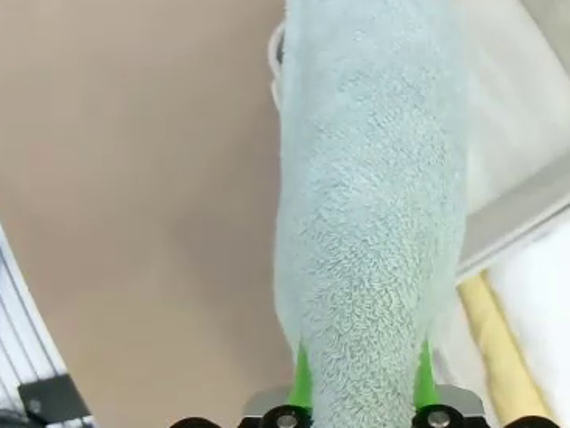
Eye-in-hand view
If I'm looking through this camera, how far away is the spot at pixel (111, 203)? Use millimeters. roughly 533 millimeters
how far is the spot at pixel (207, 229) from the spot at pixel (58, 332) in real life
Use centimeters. roughly 18.9 centimeters
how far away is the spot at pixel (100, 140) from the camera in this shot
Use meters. roughly 0.535 meters
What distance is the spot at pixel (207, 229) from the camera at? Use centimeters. roughly 52.8 centimeters
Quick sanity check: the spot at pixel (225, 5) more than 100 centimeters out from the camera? no
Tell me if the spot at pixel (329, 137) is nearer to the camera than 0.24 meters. yes
